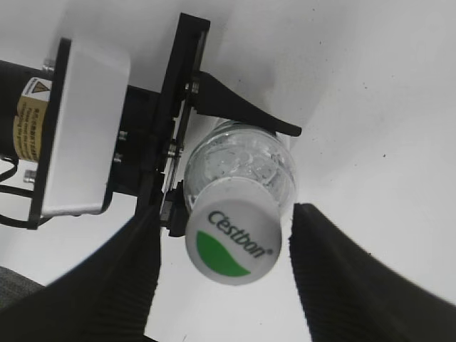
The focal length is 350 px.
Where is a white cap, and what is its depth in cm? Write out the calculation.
Pixel: (233, 233)
Edge pixels: (233, 177), (233, 284)
Apparent span = 284 − 177 = 107 px
Physical span ≈ 3.8 cm
Distance from the camera = focal length × physical span / apparent span = 350 × 3.8 / 107 = 12.4 cm
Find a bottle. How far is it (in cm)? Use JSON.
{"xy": [239, 184], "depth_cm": 12.7}
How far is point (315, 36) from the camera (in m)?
0.284
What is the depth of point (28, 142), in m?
0.206
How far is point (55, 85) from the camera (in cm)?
13.9
